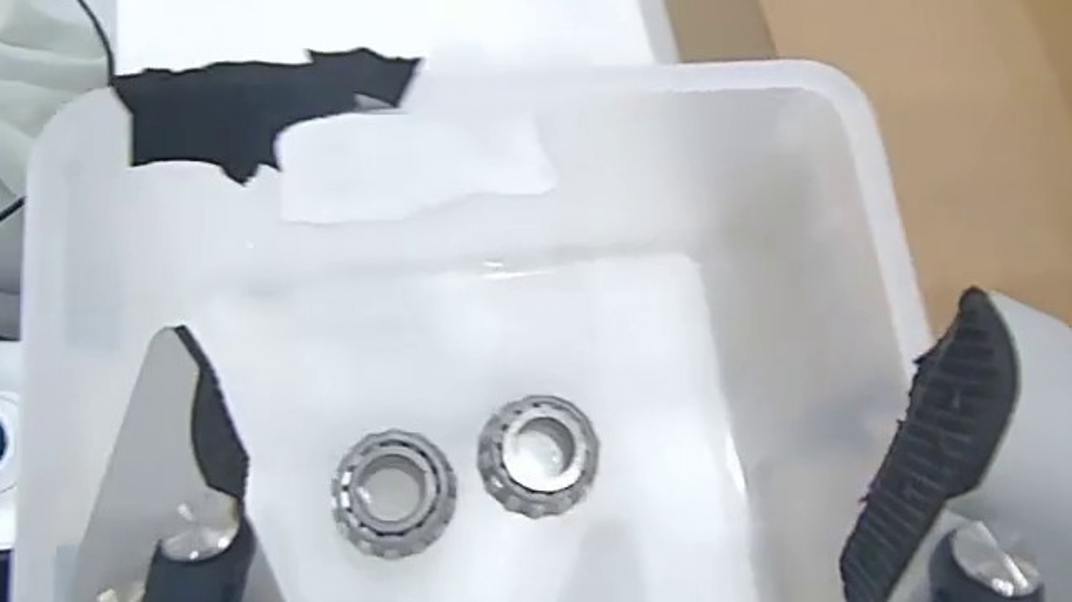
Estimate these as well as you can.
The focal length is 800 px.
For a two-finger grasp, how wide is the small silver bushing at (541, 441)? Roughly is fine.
4 centimeters

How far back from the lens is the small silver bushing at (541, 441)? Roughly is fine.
25 centimeters

